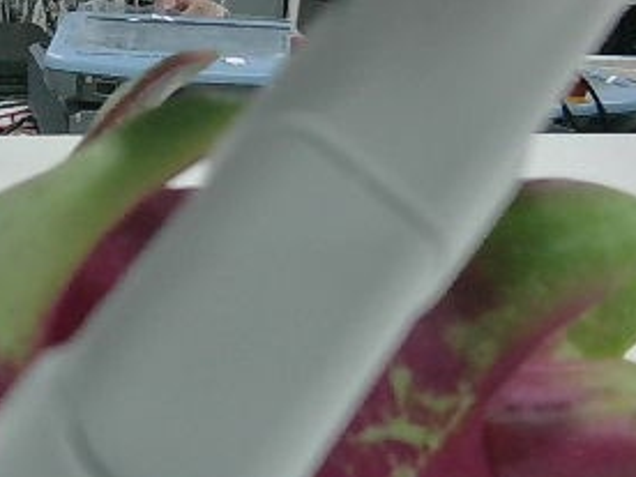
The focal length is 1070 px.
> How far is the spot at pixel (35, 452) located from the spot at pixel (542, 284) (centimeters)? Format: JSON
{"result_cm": 9.7}
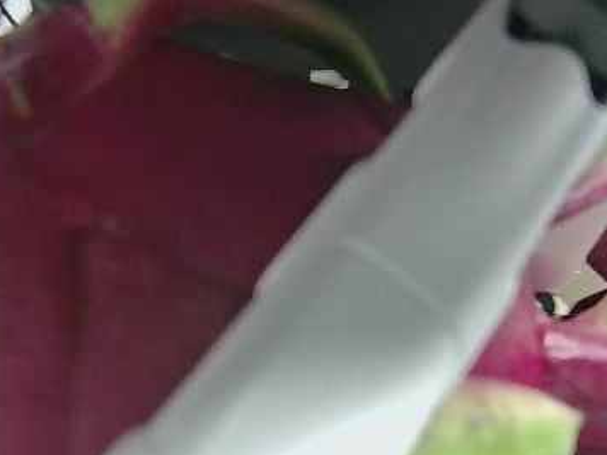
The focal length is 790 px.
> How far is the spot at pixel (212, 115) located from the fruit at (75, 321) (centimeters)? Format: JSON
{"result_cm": 3.0}
